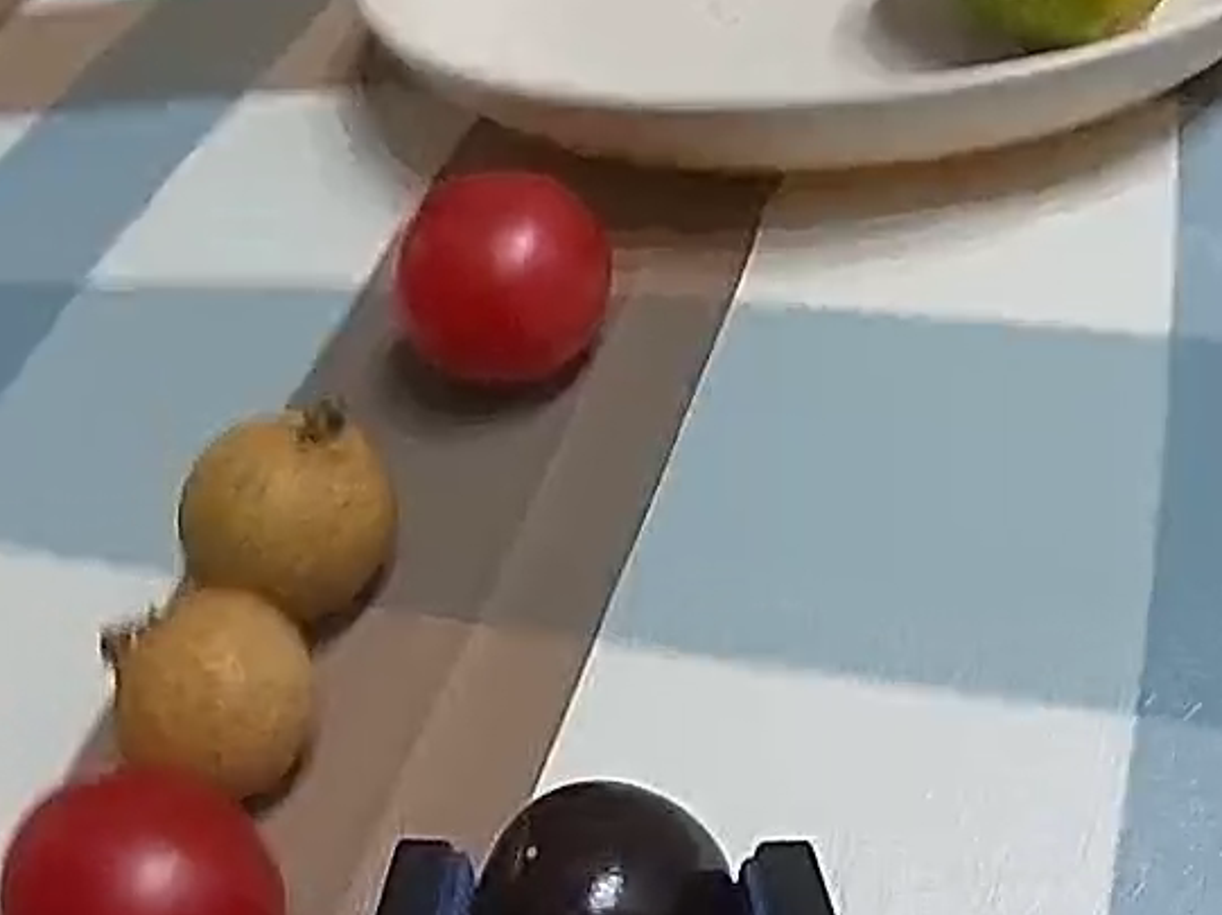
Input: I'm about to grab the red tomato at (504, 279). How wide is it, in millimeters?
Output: 32
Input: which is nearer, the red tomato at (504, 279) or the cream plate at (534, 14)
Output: red tomato
